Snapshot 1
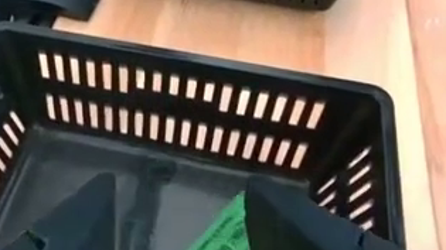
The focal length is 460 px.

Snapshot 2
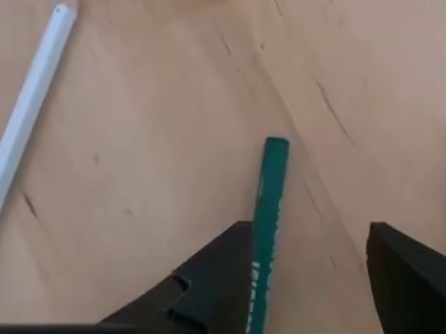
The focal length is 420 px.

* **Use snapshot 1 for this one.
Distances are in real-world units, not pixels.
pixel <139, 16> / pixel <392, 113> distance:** 15.3 cm.
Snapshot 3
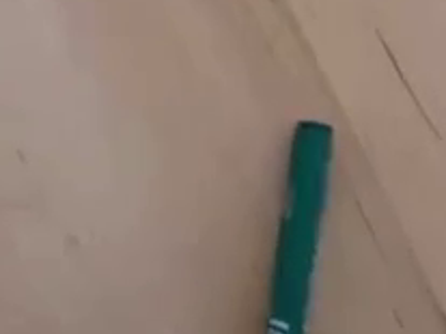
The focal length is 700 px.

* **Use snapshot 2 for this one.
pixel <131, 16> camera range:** 14.8 cm.
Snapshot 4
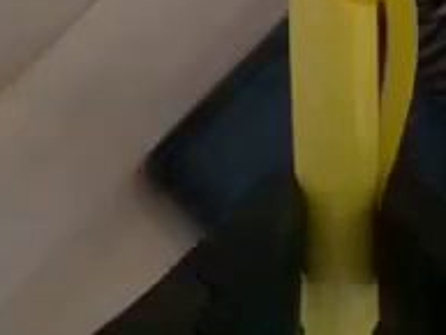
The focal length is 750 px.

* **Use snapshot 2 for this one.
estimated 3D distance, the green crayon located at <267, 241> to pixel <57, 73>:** 8.9 cm.
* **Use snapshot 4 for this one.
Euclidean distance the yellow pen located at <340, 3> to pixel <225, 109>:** 11.1 cm.
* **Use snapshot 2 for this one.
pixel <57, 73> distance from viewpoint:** 14.5 cm.
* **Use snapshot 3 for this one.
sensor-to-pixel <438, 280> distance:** 13.9 cm.
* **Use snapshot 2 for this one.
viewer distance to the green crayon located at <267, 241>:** 12.7 cm.
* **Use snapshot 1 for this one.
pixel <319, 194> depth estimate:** 20.3 cm.
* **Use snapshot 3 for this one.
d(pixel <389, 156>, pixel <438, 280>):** 2.7 cm.
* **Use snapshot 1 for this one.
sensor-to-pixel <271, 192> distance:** 9.7 cm.
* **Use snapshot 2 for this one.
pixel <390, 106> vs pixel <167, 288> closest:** Pixel <167, 288>.
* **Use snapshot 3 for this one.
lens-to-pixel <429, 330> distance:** 13.7 cm.
